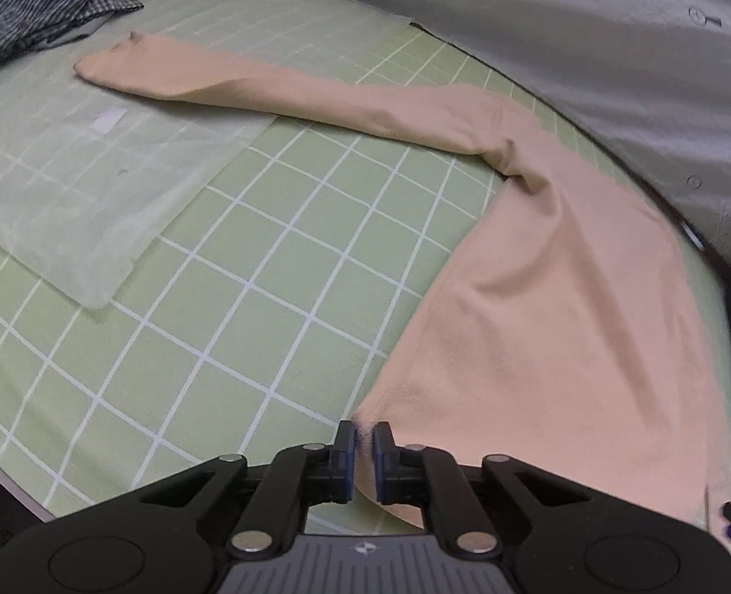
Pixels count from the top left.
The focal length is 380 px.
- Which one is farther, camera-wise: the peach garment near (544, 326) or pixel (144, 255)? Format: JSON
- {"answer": "peach garment near (544, 326)"}
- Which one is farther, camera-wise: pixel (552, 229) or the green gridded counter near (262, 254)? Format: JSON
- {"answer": "pixel (552, 229)"}
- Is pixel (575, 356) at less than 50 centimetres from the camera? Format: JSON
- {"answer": true}
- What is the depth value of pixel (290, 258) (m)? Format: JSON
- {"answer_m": 0.219}
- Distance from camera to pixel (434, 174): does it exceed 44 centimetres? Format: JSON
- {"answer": false}
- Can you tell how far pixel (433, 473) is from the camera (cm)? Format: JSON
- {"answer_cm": 8.5}
